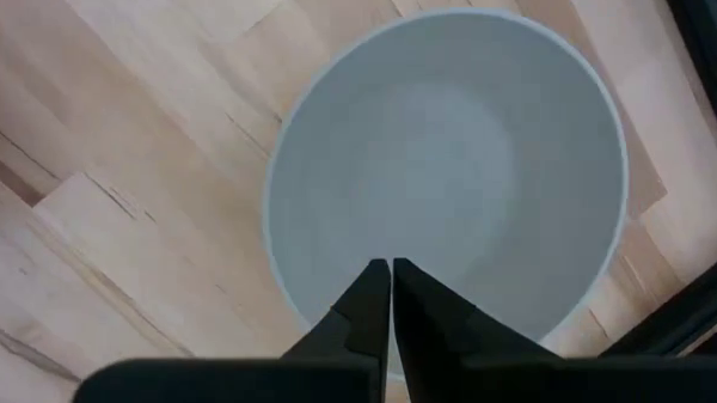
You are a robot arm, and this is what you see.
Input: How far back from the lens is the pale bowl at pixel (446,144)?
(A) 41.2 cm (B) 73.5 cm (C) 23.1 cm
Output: (C)
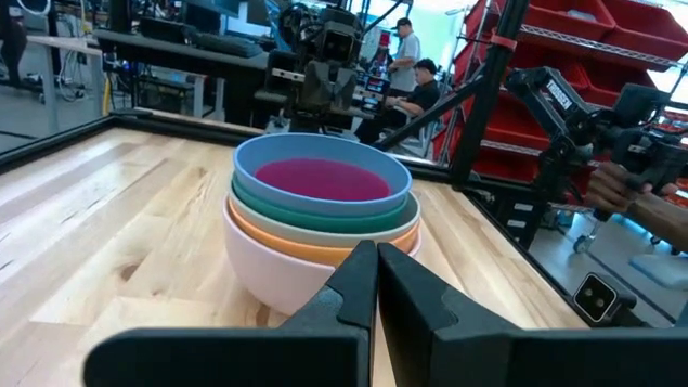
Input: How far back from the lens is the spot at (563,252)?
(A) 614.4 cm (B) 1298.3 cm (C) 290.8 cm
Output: (C)
